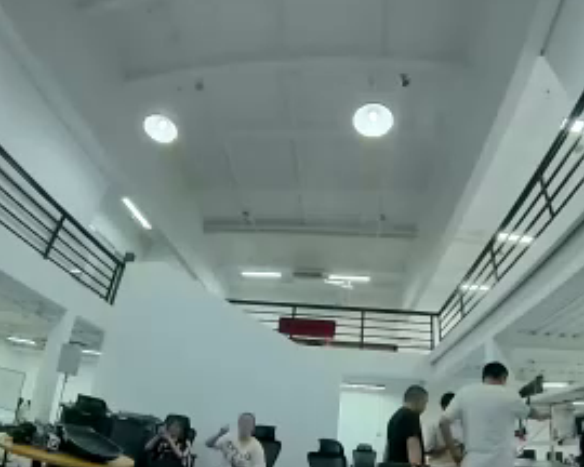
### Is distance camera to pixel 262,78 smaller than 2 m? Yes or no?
no

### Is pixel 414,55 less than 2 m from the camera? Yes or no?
no

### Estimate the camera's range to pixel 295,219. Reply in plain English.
The depth at pixel 295,219 is 7.58 m.

